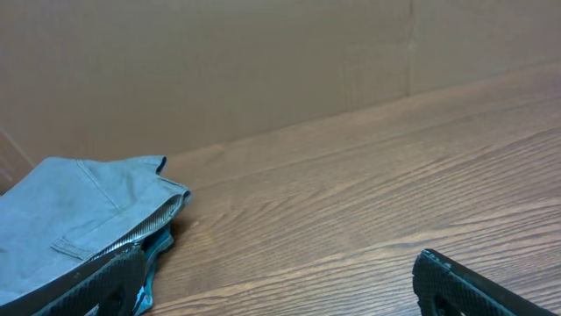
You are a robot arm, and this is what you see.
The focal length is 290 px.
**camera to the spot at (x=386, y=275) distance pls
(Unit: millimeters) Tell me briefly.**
From where the picture was taken, the spot at (x=386, y=275) is about 272 millimeters away.

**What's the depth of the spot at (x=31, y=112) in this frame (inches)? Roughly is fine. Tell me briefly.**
The spot at (x=31, y=112) appears at a camera distance of 21 inches.

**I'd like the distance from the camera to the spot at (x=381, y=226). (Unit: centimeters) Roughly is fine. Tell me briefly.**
From the lens, the spot at (x=381, y=226) is about 33 centimeters away.

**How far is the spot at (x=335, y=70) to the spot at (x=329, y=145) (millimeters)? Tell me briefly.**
The distance from the spot at (x=335, y=70) to the spot at (x=329, y=145) is 173 millimeters.

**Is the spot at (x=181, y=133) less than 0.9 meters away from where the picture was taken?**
Yes.

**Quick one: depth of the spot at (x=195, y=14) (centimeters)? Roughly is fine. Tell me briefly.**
From where the picture was taken, the spot at (x=195, y=14) is about 49 centimeters away.

